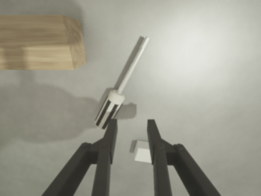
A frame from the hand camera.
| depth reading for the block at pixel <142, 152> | 171 mm |
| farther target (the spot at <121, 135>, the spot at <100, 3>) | The spot at <121, 135> |
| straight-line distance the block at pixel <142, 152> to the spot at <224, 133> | 119 mm |
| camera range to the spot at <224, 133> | 176 mm |
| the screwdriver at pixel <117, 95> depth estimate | 134 mm |
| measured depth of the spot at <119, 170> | 212 mm |
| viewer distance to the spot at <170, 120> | 167 mm |
